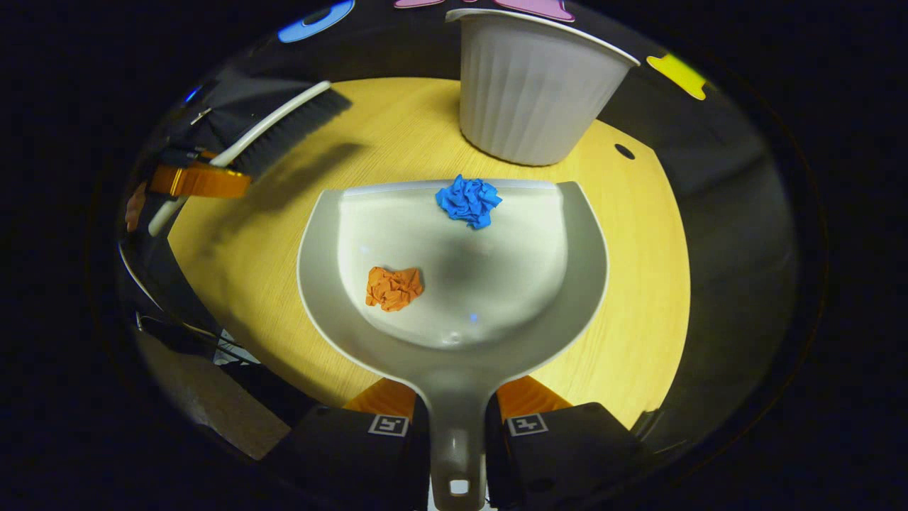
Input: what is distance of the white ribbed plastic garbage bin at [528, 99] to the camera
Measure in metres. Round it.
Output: Depth: 0.17 m.
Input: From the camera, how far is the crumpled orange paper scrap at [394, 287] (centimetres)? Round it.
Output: It's 16 cm away.
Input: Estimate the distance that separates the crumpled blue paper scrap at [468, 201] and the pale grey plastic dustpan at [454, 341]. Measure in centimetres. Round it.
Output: Around 12 cm.
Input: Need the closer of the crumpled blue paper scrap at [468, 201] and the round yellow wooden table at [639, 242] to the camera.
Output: The crumpled blue paper scrap is nearer.
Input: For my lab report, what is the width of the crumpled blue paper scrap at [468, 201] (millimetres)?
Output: The crumpled blue paper scrap at [468, 201]: about 43 mm.
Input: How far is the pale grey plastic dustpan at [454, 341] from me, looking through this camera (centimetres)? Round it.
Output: 15 cm, roughly.
